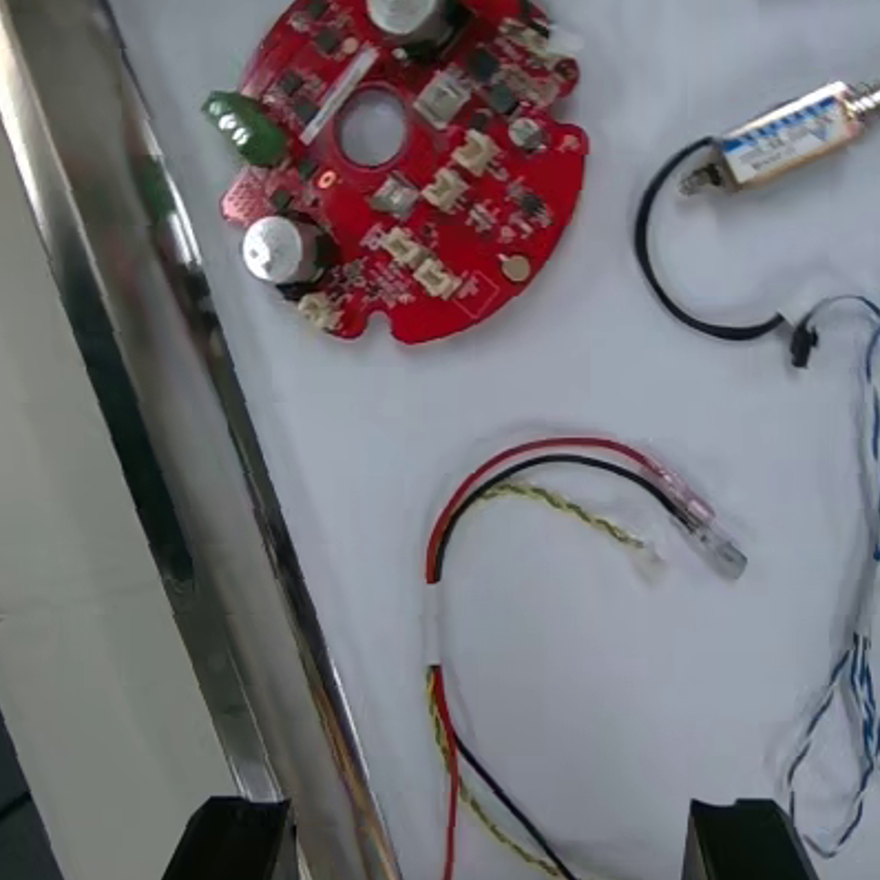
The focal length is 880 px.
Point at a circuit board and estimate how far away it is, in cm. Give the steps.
Location: (483, 177)
Endpoints: (290, 7), (521, 290)
Apparent size = sqrt((521 - 290)^2 + (290 - 7)^2) = 365 px
True size ≈ 9.0 cm
Distance from the camera = focal length * true size / apparent size = 880 * 9.0 / 365 = 21.7 cm
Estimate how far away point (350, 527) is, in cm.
23.8
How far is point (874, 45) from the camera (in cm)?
19.5
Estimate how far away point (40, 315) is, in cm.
24.1
